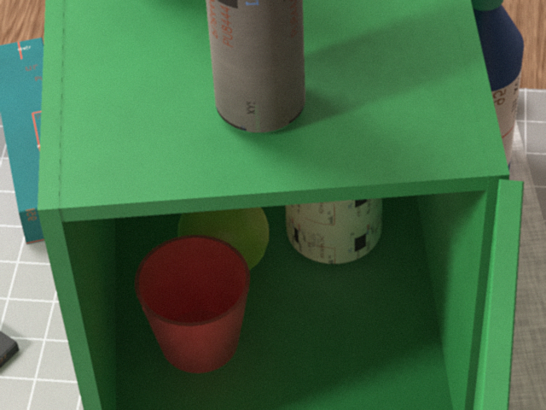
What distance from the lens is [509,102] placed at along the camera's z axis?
1209 mm

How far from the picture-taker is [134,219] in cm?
125.7

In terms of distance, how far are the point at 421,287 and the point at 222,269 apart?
0.520ft

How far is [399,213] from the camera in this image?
125.2 cm

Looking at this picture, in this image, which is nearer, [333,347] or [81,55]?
[81,55]

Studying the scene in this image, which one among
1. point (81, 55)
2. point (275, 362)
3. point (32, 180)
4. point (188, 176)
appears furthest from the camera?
point (32, 180)

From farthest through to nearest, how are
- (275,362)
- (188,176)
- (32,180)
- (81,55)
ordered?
(32,180), (275,362), (81,55), (188,176)

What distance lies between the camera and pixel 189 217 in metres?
1.183

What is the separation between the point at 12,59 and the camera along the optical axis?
1.343 m

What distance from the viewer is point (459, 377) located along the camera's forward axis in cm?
108.2

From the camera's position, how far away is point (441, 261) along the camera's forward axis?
1.133m

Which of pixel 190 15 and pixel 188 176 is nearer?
pixel 188 176

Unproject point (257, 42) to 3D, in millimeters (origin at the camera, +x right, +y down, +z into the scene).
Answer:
(-9, -88, 854)

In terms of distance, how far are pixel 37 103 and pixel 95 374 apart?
1.188 feet

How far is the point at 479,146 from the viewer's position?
0.902m

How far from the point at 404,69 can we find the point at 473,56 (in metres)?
0.043

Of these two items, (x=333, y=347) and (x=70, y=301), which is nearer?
(x=70, y=301)

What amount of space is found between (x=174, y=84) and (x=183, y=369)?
0.289 metres

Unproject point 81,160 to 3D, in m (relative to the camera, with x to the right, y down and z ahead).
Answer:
(-0.110, -0.026, 0.906)

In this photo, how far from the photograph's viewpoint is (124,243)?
124.2cm

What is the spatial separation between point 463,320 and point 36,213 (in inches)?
14.83

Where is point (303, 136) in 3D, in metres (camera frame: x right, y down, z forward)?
(0.018, -0.040, 0.912)
